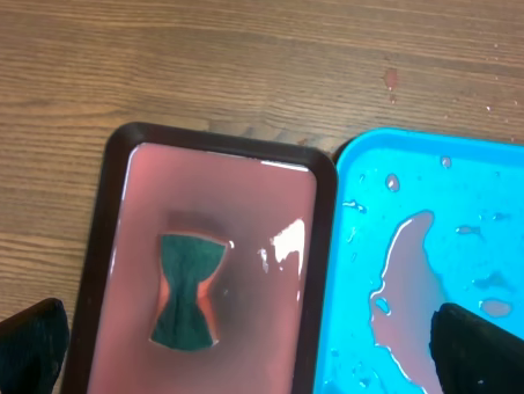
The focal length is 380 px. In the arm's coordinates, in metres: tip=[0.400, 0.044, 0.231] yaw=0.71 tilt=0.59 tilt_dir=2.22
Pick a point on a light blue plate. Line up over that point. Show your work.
Light blue plate: at (519, 243)
Going straight down, the gripper lands at: (236, 260)
Error right in the image ≈ 0.257 m
Error up in the image ≈ 0.015 m
Image right, in the arm's axes = (cos(yaw), sin(yaw)) = (cos(0.71), sin(0.71)) = (0.758, 0.652)
Image up, in the arm's axes = (-sin(yaw), cos(yaw)) = (-0.652, 0.758)
Move = error right · image right + error up · image up = 0.257 · (0.758, 0.652) + 0.015 · (-0.652, 0.758) = (0.185, 0.179) m
Target = tip + move = (0.400, 0.044) + (0.185, 0.179) = (0.585, 0.223) m
Length of the move = √(0.185² + 0.179²) = 0.257 m
Lined up already (within 0.02 m)? 0.257 ≥ 0.02, so no
